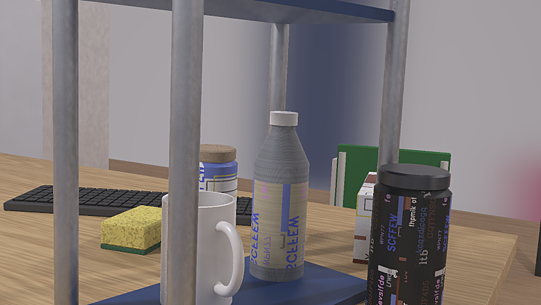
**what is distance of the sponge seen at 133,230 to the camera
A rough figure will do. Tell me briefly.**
From the viewpoint of this photo, the sponge seen at 133,230 is 74 cm away.

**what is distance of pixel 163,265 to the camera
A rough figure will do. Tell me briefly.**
From the viewpoint of this photo, pixel 163,265 is 56 cm away.

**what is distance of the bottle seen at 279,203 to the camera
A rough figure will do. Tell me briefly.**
From the viewpoint of this photo, the bottle seen at 279,203 is 63 cm away.

